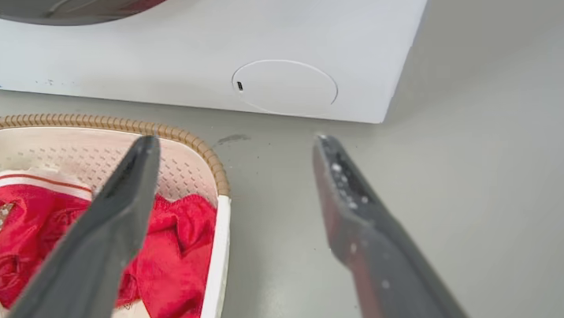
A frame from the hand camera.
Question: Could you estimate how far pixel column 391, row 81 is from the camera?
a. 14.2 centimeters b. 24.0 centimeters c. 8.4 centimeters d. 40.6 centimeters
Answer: d

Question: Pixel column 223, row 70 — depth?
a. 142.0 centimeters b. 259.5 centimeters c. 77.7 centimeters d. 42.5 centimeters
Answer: d

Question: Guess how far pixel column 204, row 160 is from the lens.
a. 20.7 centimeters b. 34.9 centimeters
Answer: b

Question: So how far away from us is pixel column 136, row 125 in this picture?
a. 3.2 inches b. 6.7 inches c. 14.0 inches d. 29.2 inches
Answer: c

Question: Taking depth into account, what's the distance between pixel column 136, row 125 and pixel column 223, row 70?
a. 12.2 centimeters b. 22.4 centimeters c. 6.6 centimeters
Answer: a

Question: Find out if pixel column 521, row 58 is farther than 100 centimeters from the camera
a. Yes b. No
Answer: b

